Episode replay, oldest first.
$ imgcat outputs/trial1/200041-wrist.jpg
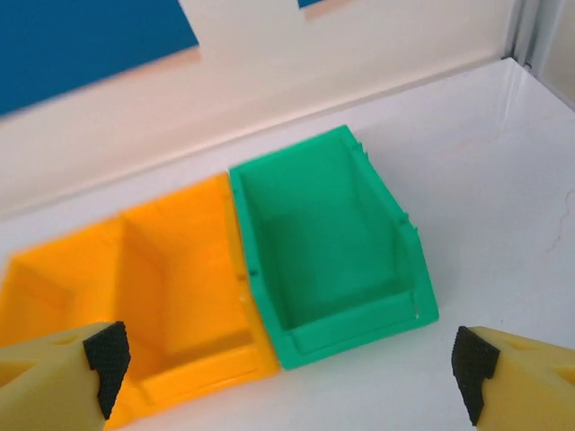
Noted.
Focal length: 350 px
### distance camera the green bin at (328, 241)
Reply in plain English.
About 35.1 centimeters.

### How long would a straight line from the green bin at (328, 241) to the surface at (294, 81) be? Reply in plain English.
That's roughly 24.3 centimeters.

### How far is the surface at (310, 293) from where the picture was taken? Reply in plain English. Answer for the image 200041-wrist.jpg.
It's about 32.2 centimeters away.

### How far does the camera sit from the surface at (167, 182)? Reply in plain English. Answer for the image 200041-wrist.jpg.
The depth is 48.7 centimeters.

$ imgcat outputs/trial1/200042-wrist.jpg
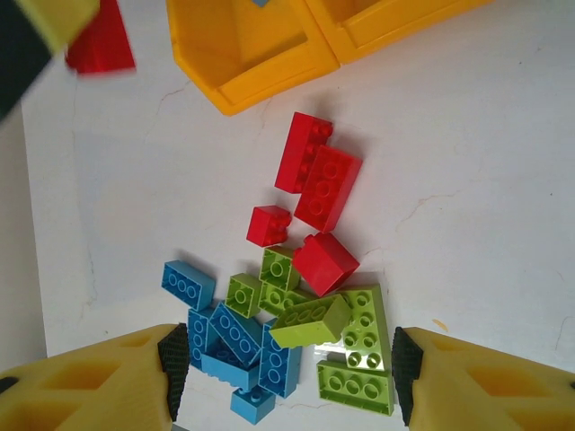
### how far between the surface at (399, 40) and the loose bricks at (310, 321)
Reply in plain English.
roughly 21.3 centimeters

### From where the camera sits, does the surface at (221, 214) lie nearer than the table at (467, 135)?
no

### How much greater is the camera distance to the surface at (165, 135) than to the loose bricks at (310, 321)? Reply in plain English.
14.7 centimeters behind.

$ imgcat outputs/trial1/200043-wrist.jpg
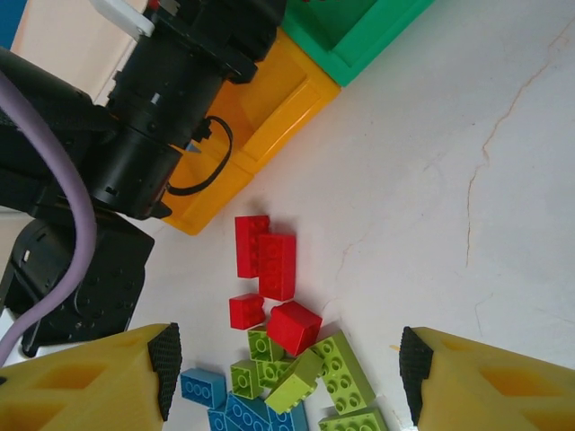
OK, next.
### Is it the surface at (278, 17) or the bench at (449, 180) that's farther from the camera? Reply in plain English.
Probably the bench at (449, 180).

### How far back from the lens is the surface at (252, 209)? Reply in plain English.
It's 39.7 centimeters away.

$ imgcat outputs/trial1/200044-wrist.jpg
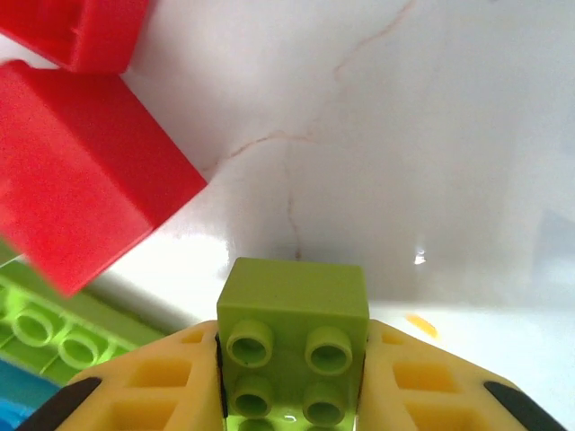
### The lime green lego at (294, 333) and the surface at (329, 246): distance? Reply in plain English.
It comes to 3.2 centimeters.

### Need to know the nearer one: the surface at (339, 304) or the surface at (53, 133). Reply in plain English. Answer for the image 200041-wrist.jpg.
That's the surface at (339, 304).

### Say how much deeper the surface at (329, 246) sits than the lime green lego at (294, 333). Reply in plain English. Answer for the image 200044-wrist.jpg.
Just about 2.6 centimeters.

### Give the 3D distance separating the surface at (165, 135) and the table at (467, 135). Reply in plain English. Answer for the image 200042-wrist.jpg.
The distance is about 32.6 centimeters.

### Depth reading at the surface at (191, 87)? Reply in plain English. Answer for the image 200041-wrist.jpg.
About 46.0 centimeters.

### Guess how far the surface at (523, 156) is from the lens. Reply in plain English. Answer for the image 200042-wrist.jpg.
Roughly 22.5 centimeters.

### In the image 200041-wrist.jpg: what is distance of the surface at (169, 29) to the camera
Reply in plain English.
The camera is 40.3 centimeters from the surface at (169, 29).

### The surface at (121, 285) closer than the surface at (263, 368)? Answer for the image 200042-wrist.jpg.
no

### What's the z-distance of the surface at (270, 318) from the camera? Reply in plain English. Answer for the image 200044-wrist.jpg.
Roughly 7.4 centimeters.

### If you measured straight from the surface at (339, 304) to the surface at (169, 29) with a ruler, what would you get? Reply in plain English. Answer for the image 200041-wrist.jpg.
Best guess: 35.7 centimeters.

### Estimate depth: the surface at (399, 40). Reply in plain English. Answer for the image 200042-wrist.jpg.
23.8 centimeters.

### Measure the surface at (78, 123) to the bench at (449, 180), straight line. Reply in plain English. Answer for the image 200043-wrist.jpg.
25.0 centimeters or so.

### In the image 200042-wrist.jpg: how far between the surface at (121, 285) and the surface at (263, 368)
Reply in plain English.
Straight line: 27.3 centimeters.

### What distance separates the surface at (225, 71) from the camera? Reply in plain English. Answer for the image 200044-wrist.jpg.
Its depth is about 8.7 centimeters.

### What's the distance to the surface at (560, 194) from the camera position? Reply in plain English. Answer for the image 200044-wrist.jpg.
Somewhere near 8.7 centimeters.

